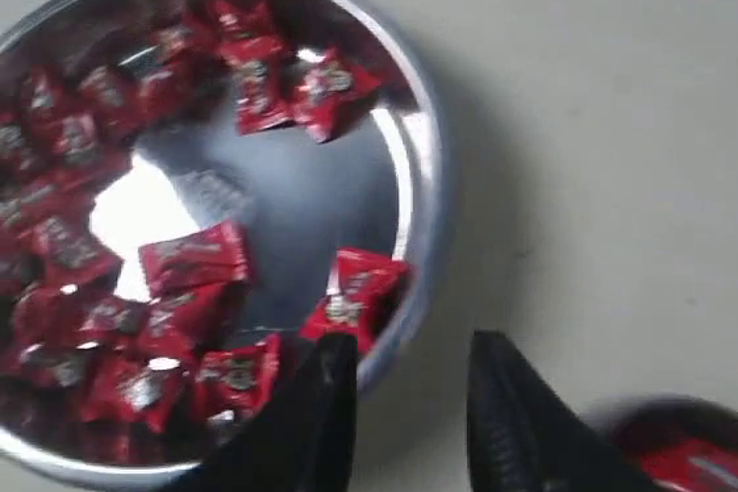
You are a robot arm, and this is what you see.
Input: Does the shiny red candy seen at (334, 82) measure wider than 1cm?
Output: Yes.
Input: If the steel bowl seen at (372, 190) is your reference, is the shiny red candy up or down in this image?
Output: Up.
